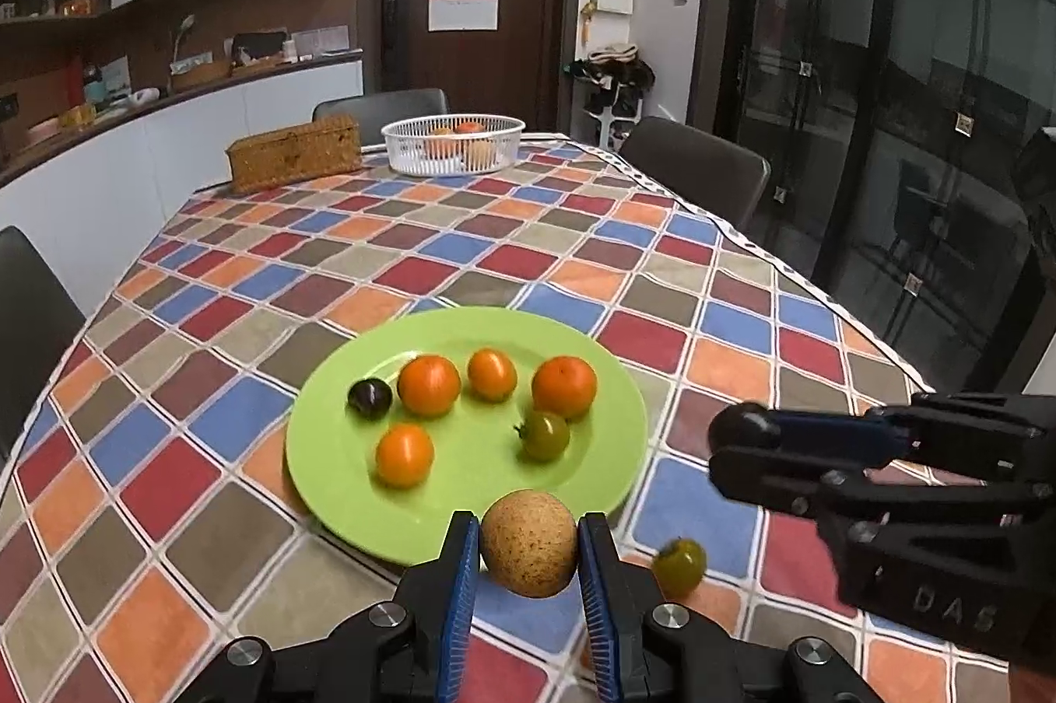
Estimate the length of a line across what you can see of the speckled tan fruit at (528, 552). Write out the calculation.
Actual size ≈ 2.7 cm
Opposite edges: (528, 490), (528, 596)
Size in the image = 596 - 490 = 106 px
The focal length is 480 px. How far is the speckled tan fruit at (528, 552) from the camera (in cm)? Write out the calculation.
Depth = focal length · actual size / size in the image = 480 · 2.7 / 106 = 12.2 cm
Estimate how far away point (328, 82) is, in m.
1.394
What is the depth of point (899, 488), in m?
0.092
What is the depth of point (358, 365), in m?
0.318
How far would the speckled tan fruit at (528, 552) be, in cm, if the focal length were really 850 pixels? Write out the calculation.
Depth = focal length · actual size / size in the image = 850 · 2.7 / 106 = 21.7 cm
